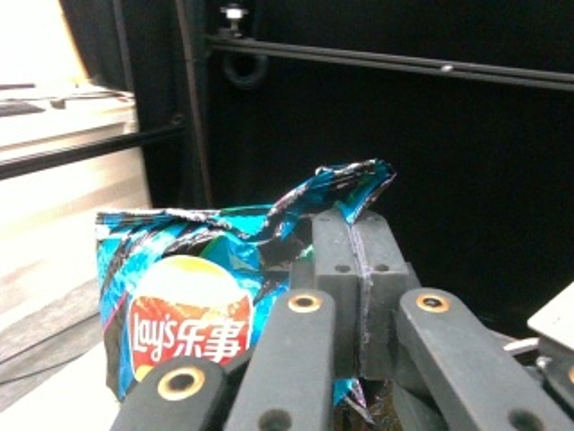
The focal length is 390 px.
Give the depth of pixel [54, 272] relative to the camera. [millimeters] 1661 mm
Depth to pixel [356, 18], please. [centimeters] 125.2 cm
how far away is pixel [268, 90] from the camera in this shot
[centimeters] 149.3 cm
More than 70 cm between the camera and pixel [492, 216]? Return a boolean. true
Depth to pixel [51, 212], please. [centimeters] 156.6 cm
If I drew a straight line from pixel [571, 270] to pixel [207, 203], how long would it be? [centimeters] 133.1 cm
